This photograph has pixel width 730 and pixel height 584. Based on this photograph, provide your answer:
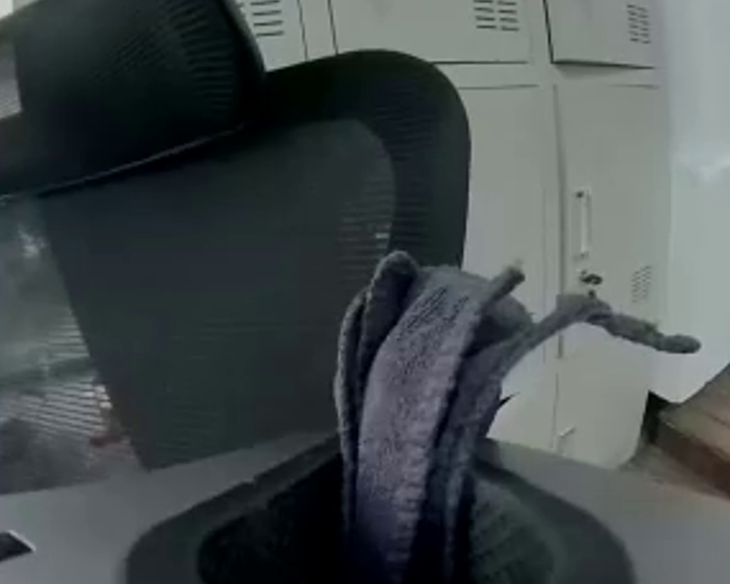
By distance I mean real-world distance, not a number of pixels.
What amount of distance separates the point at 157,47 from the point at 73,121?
0.296 ft

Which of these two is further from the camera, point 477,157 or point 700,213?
point 700,213

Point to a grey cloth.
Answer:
(416, 400)

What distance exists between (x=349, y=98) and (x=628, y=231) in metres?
0.596

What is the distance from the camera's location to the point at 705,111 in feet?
1.835

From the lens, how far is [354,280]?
21.3cm

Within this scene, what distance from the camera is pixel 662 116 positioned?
535 millimetres

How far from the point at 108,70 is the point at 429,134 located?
0.597ft

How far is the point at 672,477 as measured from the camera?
760mm

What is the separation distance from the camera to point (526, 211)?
0.491 metres

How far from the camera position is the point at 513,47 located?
41.3 cm

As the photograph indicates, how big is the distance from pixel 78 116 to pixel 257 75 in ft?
0.430

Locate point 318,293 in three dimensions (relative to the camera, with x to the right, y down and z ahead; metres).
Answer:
(-0.026, 0.001, 0.218)

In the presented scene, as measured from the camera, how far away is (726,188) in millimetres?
560

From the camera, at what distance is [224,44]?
0.150 m

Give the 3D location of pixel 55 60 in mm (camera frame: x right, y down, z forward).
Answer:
(-196, -136, 181)

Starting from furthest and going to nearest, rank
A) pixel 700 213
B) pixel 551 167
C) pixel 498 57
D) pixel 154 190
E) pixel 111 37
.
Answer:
pixel 700 213, pixel 551 167, pixel 498 57, pixel 154 190, pixel 111 37

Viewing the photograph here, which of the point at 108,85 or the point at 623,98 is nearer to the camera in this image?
the point at 108,85
